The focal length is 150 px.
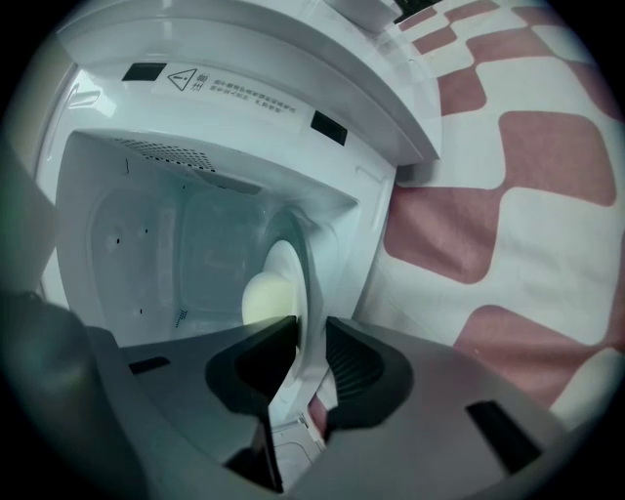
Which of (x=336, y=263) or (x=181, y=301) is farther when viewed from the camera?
(x=181, y=301)

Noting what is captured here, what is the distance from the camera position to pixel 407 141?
70 mm

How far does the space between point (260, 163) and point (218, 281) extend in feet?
1.034

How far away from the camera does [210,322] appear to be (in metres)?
0.268

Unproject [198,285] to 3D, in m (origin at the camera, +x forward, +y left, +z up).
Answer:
(0.268, 0.252, -0.085)

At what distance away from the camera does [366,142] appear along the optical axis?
0.080 m

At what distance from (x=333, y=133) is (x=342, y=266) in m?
0.082

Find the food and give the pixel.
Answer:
(262,298)

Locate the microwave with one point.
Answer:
(245, 89)

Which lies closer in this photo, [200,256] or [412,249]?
[412,249]

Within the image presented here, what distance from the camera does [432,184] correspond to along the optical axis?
0.092 m

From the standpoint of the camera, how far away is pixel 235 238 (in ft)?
0.947

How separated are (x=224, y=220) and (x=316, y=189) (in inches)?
9.96

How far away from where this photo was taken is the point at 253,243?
0.307 m

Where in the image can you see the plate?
(290, 277)

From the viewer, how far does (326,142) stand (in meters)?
0.069

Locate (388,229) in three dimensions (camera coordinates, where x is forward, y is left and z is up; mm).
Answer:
(123, -66, 16)

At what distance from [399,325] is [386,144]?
0.132 meters

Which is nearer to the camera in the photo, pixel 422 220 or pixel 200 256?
pixel 422 220

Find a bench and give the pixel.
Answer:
(508,196)

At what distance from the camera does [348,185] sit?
3.25 inches
